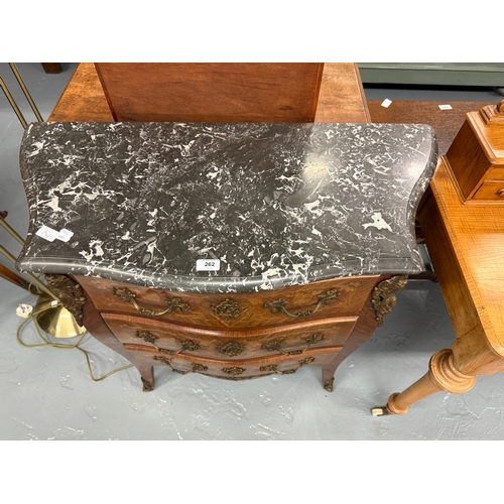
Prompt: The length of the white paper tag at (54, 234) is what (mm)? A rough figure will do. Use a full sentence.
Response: The real-world length of the white paper tag at (54, 234) comes to approximately 70 millimetres.

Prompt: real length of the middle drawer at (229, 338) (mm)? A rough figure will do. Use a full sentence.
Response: At full length, the middle drawer at (229, 338) measures close to 545 millimetres.

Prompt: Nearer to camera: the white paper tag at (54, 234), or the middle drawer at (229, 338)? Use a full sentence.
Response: Of the white paper tag at (54, 234) and the middle drawer at (229, 338), nearest the camera position is the white paper tag.

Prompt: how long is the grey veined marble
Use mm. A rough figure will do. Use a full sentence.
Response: The longest measurement of the grey veined marble is around 796 millimetres.

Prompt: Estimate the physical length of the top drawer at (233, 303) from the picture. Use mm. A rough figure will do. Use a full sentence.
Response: In the real world, the longest dimension of the top drawer at (233, 303) is about 562 millimetres.

